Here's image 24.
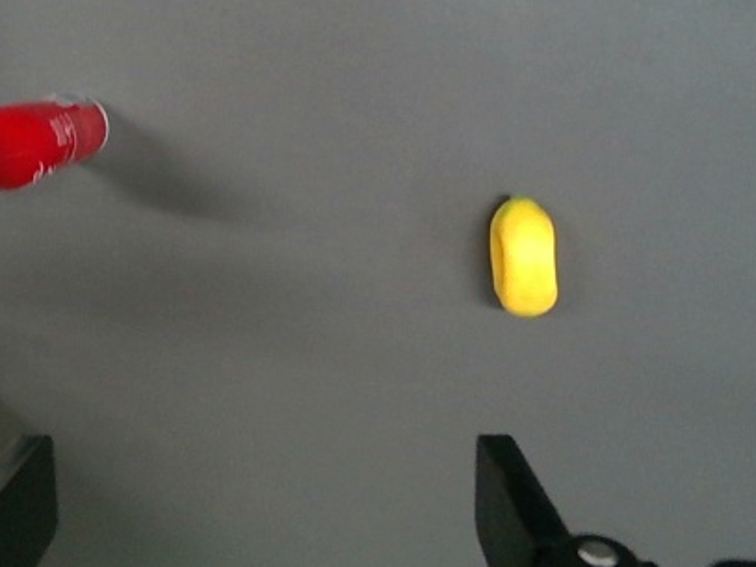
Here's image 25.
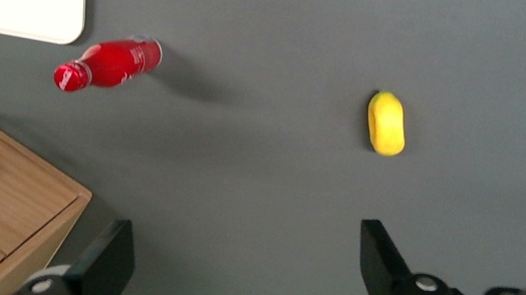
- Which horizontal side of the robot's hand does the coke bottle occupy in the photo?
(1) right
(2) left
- (2)
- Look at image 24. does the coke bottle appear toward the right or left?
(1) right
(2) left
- (2)
